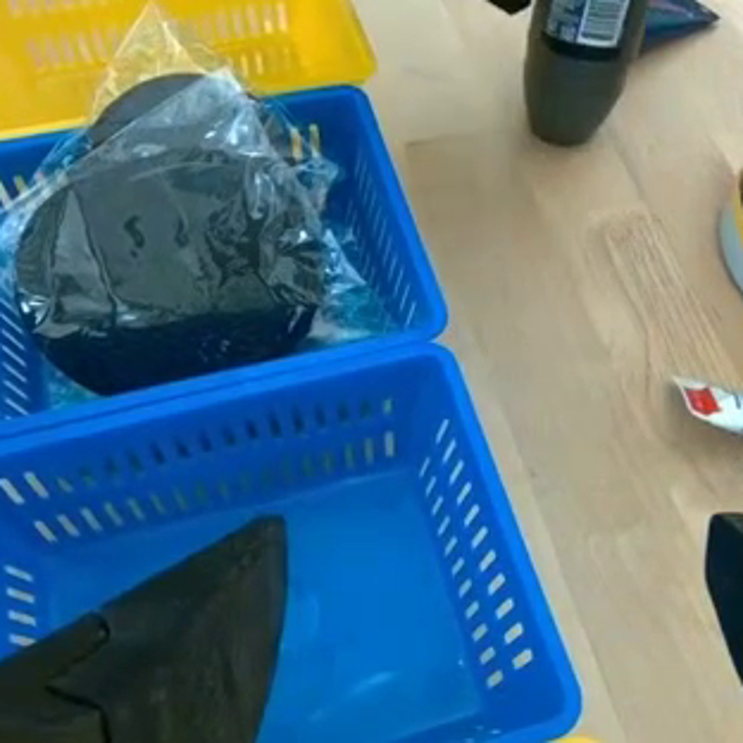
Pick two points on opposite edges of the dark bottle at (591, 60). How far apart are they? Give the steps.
Physical size: about 4.0 cm
Edges: (529, 50), (627, 66)
Size in the image = sqrt((627 - 529)^2 + (66 - 50)^2) = 99 px
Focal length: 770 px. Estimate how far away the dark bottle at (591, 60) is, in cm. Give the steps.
Depth = focal length * physical size / size in the image = 770 * 4.0 / 99 = 31.1 cm
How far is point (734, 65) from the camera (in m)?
0.383
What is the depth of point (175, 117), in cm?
23.9
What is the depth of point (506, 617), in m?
0.210
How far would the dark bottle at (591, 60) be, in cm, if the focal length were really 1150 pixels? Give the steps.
Depth = focal length * physical size / size in the image = 1150 * 4.0 / 99 = 46.5 cm
